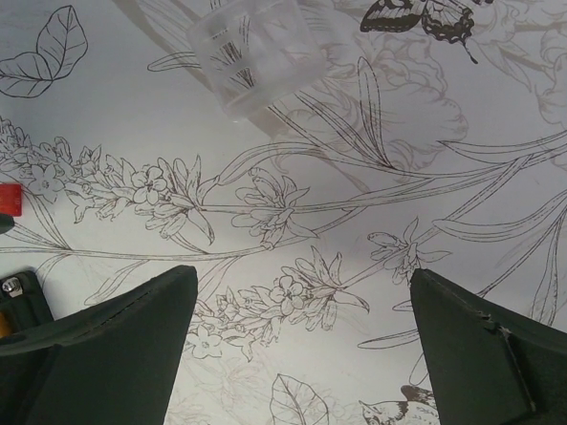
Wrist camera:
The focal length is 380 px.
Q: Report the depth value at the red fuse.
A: Looking through the camera, the red fuse is about 21.5 centimetres away.
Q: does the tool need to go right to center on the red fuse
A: No
